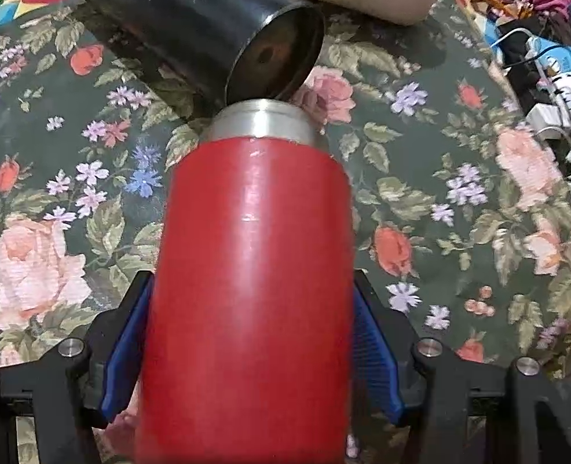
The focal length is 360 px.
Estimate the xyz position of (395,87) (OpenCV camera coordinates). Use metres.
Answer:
(0.063, -0.078, 0.181)

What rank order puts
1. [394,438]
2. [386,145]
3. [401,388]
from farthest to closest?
[386,145], [394,438], [401,388]

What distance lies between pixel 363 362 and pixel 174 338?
4.9 centimetres

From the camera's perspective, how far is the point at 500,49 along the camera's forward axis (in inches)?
20.98

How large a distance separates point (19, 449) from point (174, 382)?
0.101m

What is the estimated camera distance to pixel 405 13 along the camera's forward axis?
0.578 ft

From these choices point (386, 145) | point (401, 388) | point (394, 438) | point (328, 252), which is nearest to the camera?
point (401, 388)

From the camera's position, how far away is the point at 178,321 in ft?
0.251

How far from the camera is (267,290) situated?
0.077 meters

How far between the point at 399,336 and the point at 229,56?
10.5 cm

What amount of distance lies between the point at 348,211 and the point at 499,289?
94mm

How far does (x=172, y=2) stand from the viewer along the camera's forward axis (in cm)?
12.0

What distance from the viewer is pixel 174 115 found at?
0.156 meters

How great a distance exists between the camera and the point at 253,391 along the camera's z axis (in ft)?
0.222

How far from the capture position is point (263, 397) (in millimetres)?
68

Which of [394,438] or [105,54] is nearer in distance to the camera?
[394,438]

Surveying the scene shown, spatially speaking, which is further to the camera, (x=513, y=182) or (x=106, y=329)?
(x=513, y=182)

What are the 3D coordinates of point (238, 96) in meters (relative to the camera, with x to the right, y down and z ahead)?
(-0.019, -0.056, 0.140)

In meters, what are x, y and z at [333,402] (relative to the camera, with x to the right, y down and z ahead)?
(0.011, 0.039, 0.074)

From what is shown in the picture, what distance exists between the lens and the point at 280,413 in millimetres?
67

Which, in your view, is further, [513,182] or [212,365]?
[513,182]

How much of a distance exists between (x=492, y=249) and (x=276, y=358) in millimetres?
127

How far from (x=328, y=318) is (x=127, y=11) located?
160 millimetres
